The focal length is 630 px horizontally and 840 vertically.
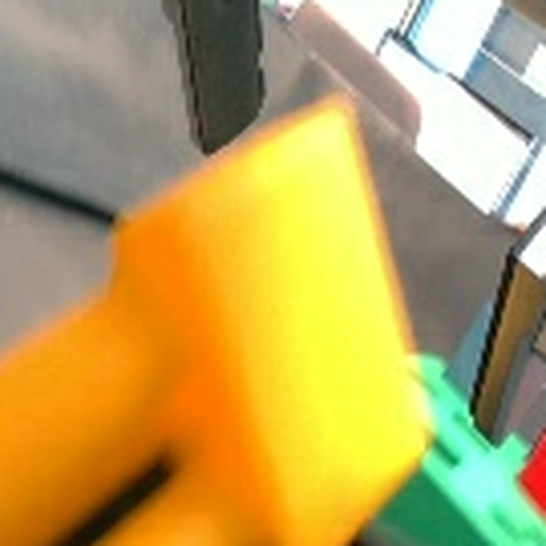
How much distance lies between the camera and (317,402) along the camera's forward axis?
12.7 cm

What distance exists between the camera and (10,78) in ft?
1.167

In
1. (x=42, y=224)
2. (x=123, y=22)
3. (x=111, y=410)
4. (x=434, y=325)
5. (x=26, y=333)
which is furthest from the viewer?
(x=434, y=325)

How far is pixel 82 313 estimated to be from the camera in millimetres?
115

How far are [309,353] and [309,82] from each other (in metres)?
0.579

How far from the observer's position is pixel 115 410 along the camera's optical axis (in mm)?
109

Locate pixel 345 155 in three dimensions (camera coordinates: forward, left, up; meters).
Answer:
(0.138, -0.016, 0.019)

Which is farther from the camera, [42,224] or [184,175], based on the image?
[184,175]

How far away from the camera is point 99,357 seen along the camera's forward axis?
10.9 cm

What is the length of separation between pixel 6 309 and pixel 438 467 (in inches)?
7.29

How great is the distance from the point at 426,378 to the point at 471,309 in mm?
192

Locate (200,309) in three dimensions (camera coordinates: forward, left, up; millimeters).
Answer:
(112, 13, -5)

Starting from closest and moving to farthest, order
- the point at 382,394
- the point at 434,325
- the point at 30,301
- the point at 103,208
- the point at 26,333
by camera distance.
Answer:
the point at 382,394, the point at 26,333, the point at 30,301, the point at 103,208, the point at 434,325

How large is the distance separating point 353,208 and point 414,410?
1.50 inches

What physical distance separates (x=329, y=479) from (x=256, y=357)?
0.026 metres

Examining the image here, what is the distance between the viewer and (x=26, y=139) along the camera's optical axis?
35.7 centimetres

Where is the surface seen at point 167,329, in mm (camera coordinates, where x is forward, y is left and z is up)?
(114, 19, -8)

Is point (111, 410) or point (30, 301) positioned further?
point (30, 301)

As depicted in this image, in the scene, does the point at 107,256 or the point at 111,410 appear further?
the point at 107,256

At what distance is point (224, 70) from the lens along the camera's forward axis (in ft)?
0.520

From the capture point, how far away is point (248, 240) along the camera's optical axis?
0.386 feet

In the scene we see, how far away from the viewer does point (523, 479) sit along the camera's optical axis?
1.104ft

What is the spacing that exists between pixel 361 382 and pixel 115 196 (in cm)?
30.4
